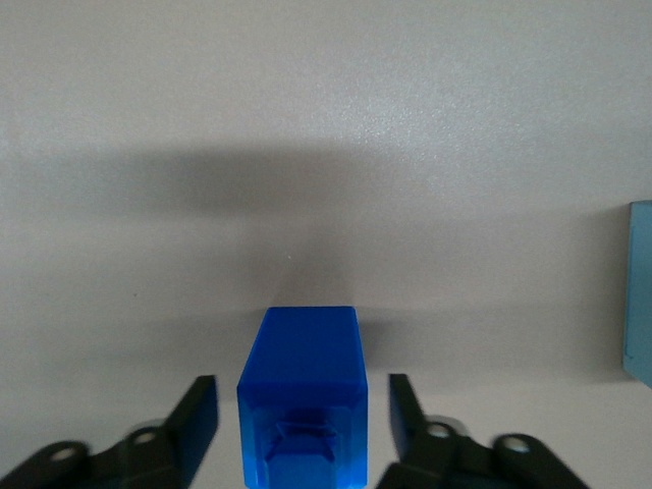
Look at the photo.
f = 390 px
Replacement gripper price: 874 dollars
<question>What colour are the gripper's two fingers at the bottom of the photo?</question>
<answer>Black</answer>
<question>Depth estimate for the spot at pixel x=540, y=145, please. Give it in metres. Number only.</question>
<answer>0.184</answer>
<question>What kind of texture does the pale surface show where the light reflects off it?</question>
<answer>Fine, grainy speckle</answer>
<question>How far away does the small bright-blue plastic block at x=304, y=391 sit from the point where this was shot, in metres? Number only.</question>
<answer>0.136</answer>
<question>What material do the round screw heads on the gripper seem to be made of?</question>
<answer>Metal</answer>
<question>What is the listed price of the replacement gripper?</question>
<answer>874 dollars</answer>
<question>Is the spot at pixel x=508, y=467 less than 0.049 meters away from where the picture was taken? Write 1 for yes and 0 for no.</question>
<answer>0</answer>
